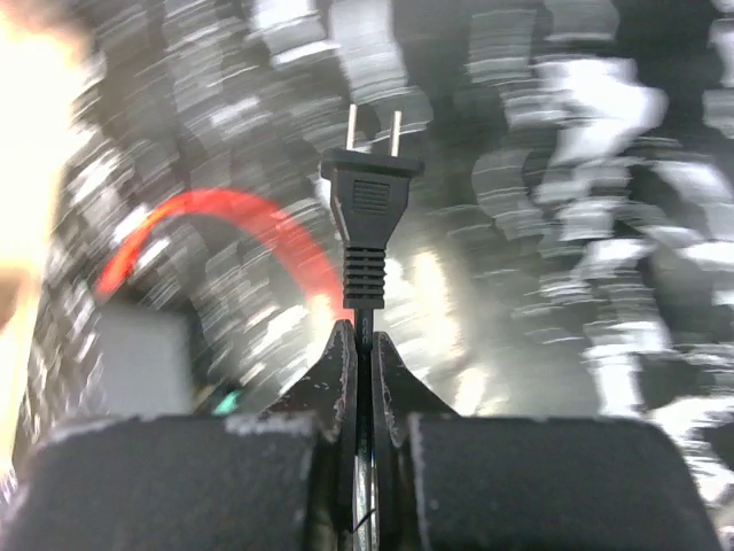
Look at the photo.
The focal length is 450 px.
- gripper tip distance to the small black plug: 54 mm
